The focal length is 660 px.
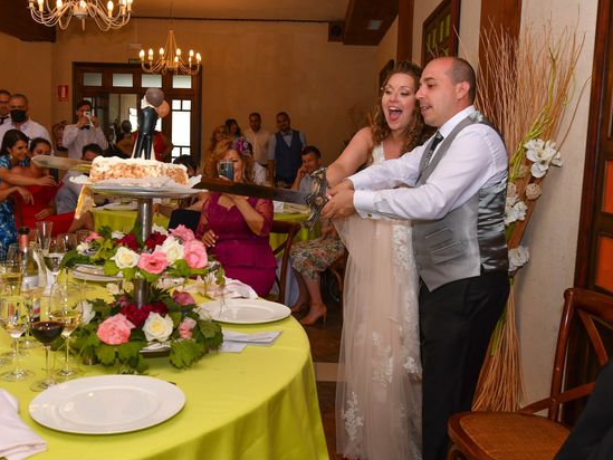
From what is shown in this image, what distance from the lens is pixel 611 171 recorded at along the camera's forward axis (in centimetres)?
238

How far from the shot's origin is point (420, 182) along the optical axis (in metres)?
2.42

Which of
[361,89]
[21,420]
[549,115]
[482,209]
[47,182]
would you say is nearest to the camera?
[21,420]

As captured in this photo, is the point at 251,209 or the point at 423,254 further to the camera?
the point at 251,209

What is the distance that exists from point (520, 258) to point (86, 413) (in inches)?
82.3

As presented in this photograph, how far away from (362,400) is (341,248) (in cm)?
251

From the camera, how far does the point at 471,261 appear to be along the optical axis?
2249mm

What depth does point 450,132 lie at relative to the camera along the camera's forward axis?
91.1 inches

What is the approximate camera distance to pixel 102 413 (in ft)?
4.24

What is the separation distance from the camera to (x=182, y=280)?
1.83 m

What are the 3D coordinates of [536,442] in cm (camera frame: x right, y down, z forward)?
(65, 60, 187)

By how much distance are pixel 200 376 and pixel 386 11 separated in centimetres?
794

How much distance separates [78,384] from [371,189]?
1.55m

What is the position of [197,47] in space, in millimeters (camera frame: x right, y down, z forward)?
(-1967, -3280, 11839)

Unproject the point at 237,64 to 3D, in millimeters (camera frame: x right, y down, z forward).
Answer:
(-1251, -2994, 11908)

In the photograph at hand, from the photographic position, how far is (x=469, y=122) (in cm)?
227

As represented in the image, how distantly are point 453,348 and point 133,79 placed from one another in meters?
10.8

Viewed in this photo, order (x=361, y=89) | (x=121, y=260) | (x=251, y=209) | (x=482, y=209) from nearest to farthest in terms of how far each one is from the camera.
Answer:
(x=121, y=260) → (x=482, y=209) → (x=251, y=209) → (x=361, y=89)

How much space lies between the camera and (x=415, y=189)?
2170 millimetres

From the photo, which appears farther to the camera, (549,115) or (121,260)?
(549,115)

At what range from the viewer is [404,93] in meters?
2.68

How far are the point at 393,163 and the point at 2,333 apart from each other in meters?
1.54

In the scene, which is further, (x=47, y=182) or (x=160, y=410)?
(x=47, y=182)
